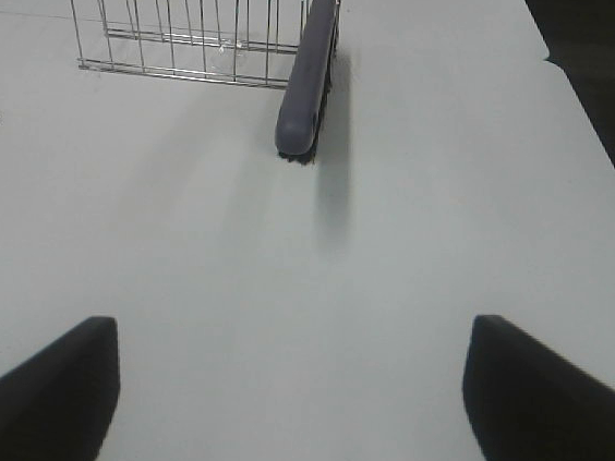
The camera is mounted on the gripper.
### How far apart are the brush at [305, 80] and the surface at [72, 279] in real space, point to point in millimeters? Use a full sentence.
The distance from the brush at [305, 80] to the surface at [72, 279] is 260 mm.

### Taking 700 mm as the threshold, is the surface at [72, 279] beyond it from the camera? (yes/no)
No

### Compared to the surface at [27, 431], how much farther from the lens is the brush at [305, 80] in millimeters? Use a full sentence.
The offset in depth of the brush at [305, 80] relative to the surface at [27, 431] is 405 mm.

